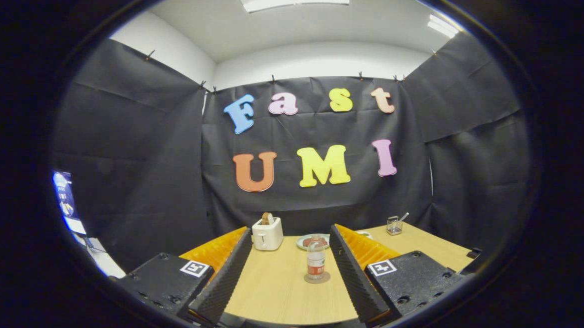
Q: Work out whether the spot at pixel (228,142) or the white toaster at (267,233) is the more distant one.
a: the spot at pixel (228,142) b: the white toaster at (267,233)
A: a: the spot at pixel (228,142)
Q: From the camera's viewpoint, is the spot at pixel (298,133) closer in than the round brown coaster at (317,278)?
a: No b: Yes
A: a: No
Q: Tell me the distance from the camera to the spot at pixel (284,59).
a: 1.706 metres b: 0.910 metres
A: a: 1.706 metres
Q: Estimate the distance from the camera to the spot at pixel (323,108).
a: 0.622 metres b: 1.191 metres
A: b: 1.191 metres
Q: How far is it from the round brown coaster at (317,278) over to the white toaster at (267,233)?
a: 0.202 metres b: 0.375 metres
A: b: 0.375 metres
